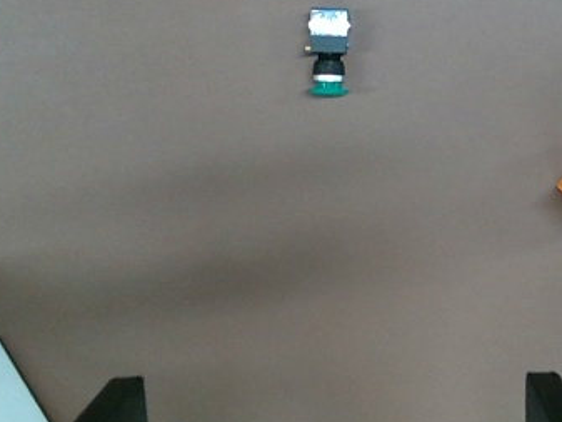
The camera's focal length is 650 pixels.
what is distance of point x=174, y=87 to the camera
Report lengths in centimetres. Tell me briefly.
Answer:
Around 62.9 centimetres.
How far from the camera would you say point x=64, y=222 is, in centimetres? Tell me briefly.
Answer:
Roughly 68.5 centimetres.
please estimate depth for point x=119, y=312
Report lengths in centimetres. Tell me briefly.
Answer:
Looks like 70.2 centimetres.
